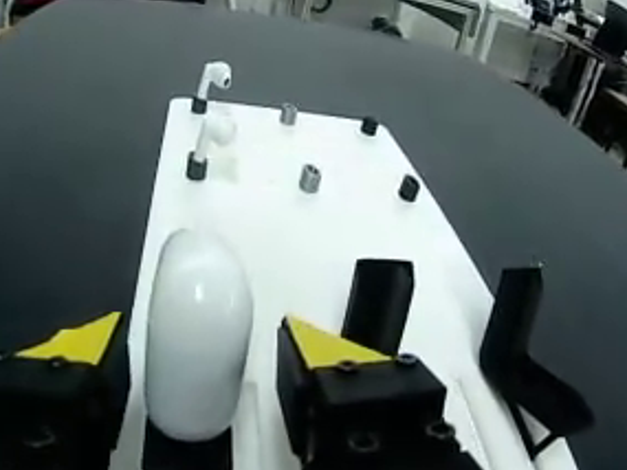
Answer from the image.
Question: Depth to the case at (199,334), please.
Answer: The camera is 9.1 cm from the case at (199,334).

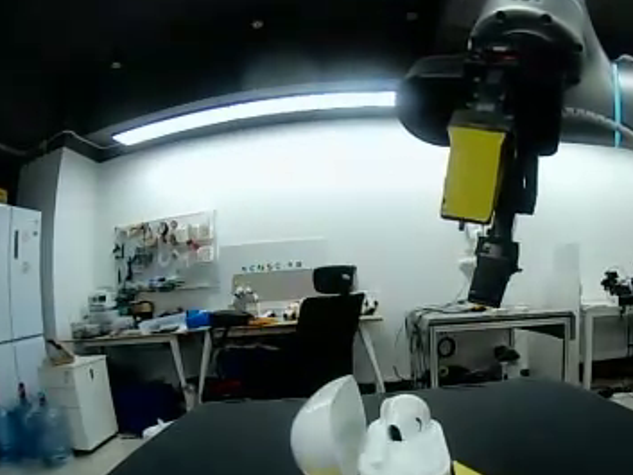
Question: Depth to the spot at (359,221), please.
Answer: The camera is 315.5 cm from the spot at (359,221).

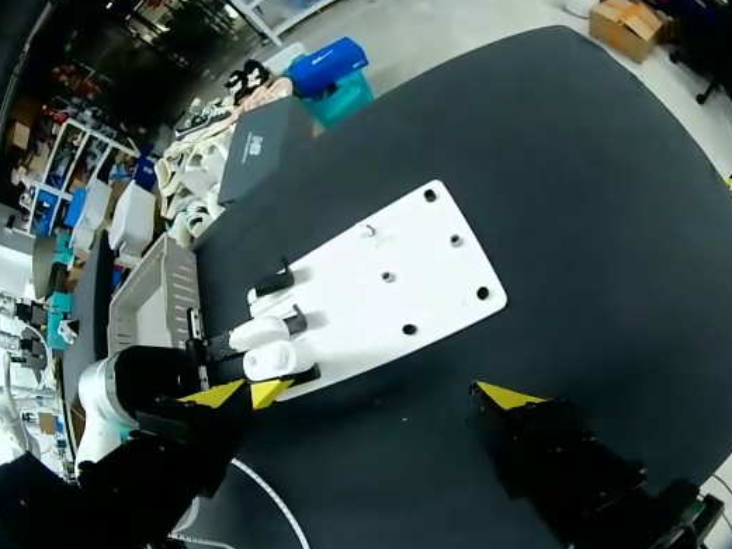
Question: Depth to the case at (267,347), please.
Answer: The camera is 19.2 cm from the case at (267,347).

